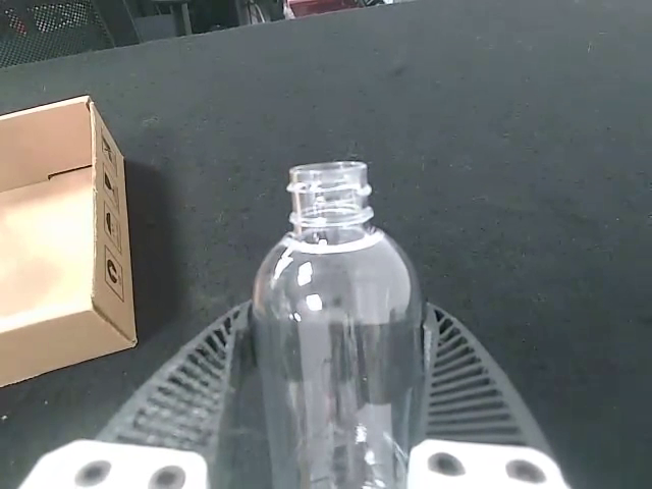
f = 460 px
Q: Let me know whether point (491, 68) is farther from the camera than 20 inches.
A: no
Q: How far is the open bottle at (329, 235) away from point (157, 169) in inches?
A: about 9.2 inches
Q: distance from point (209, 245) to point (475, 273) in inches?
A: about 6.0 inches
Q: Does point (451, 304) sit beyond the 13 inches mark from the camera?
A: no
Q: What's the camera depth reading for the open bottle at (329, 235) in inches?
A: about 4.2 inches
